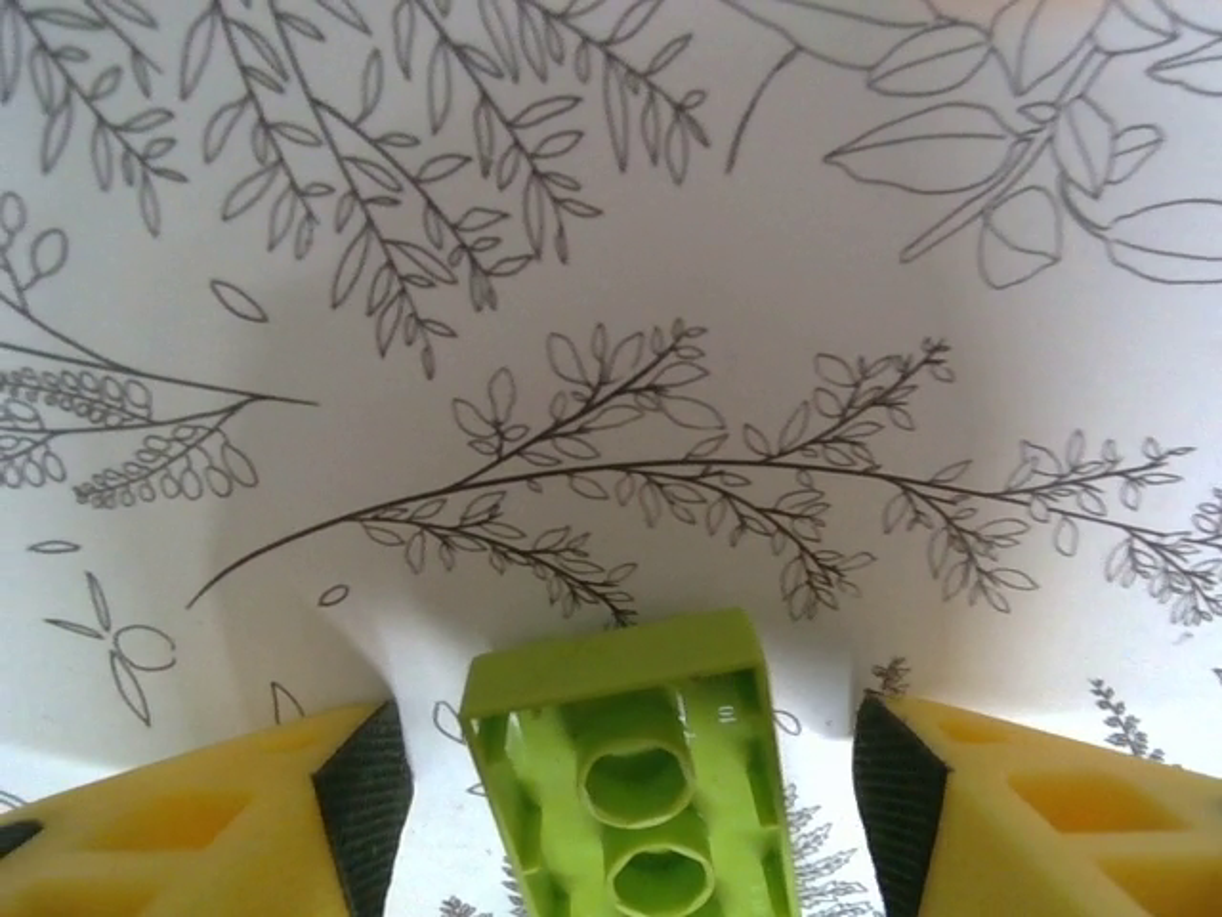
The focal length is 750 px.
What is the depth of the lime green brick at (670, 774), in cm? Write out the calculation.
Physical size: about 3.2 cm
Edges: (488, 799), (778, 760)
Size in the image = sqrt((778 - 488)^2 + (799 - 760)^2) = 293 px
Distance from the camera = focal length * physical size / size in the image = 750 * 3.2 / 293 = 8.2 cm
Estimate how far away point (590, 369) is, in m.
0.08
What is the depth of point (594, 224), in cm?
7.1
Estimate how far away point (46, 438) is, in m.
0.08
